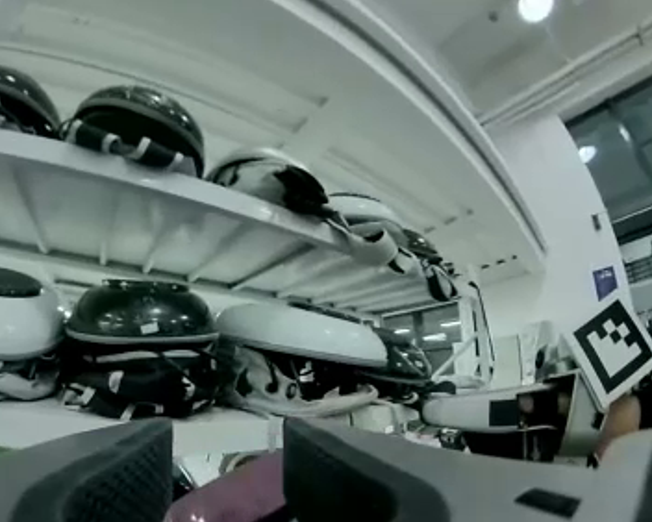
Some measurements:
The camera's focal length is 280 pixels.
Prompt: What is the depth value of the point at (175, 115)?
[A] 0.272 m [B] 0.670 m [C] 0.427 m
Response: C

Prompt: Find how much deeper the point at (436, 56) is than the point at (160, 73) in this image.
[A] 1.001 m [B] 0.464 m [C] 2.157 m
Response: B

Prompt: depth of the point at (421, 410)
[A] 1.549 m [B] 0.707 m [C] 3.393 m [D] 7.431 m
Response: B

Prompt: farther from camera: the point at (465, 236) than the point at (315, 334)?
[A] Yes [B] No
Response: A

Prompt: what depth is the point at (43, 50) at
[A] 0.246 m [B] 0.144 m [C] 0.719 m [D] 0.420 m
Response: C

